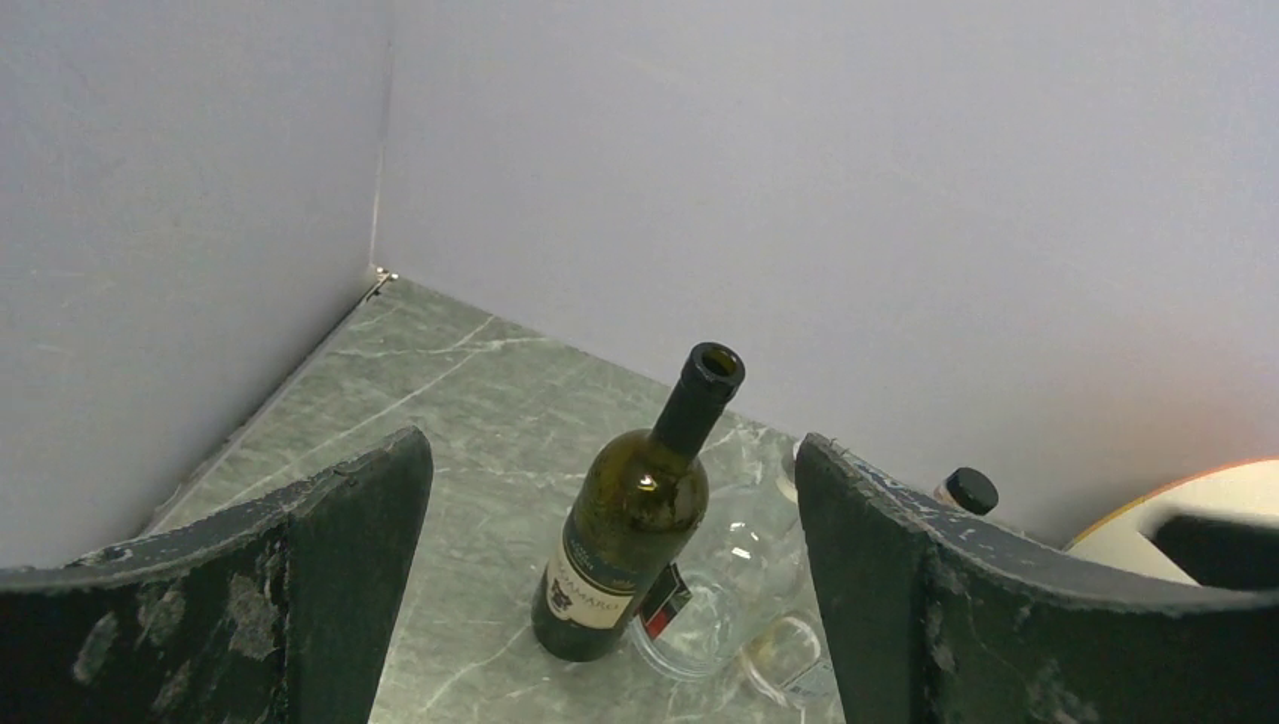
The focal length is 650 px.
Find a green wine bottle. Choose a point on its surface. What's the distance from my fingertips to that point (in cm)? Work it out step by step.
Where the fingertips would meet: at (611, 442), depth ≈ 14.9 cm
Green wine bottle: at (637, 512), depth ≈ 36.9 cm
Forward = object depth − fingertip depth = 36.9 − 14.9 = 22.0 cm
Right of the fingertips ≈ 0.6 cm
Down from the fingertips ≈ 6.5 cm
Total distance = √(forward² + right² + down²) = √(22.0² + 0.6² + 6.5²) = 22.9 cm
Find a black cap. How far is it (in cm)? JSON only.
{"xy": [970, 486], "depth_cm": 37.7}
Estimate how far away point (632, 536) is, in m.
0.374
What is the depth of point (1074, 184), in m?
0.529
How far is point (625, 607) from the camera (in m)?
0.425
